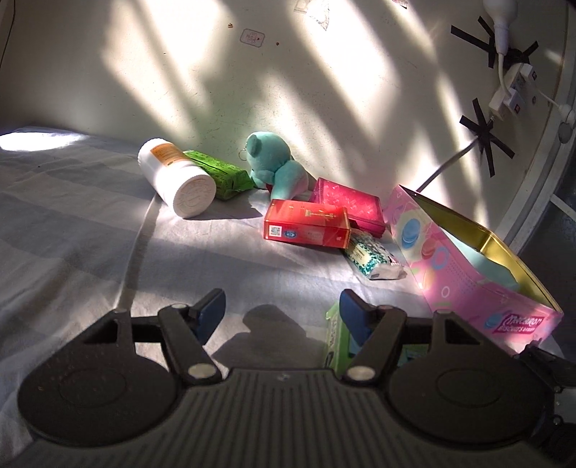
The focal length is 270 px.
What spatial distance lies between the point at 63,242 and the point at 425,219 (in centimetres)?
41.2

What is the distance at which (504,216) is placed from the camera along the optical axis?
22.55 inches

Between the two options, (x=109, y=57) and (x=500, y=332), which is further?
(x=109, y=57)

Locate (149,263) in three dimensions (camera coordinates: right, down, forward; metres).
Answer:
(-0.102, 0.025, 0.191)

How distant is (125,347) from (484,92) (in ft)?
2.151

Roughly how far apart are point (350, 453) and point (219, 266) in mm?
193

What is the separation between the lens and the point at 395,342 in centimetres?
7.3

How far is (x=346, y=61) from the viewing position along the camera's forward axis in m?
0.357

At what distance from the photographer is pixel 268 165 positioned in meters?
0.356

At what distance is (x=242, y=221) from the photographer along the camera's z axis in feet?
0.960

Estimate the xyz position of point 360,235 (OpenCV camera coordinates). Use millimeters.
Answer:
(93, 5, 307)

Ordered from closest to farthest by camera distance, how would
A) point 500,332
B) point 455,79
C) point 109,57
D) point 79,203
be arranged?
1. point 79,203
2. point 500,332
3. point 109,57
4. point 455,79

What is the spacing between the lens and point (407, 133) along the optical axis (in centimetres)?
43.3

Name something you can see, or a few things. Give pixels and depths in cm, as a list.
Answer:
- white bottle (178,179): 23.5 cm
- striped cloth (72,223): 18.7 cm

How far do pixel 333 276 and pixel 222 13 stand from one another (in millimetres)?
397

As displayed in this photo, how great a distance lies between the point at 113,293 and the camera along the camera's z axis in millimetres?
153

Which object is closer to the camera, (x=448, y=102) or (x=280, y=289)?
(x=280, y=289)

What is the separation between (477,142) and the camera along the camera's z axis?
0.446 meters
